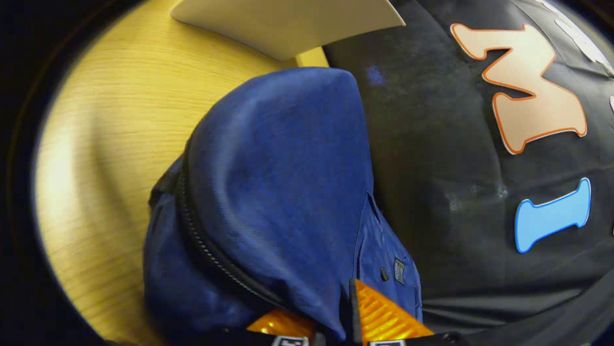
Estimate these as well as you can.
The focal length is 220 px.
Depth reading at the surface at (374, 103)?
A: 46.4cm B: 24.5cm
A
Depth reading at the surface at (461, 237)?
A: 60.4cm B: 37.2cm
B
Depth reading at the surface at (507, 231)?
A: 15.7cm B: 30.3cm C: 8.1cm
B
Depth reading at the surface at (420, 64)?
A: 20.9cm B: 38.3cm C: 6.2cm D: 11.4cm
B
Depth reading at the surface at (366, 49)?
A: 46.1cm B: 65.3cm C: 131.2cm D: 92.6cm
A
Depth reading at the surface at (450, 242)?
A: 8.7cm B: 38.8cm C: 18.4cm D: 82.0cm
B
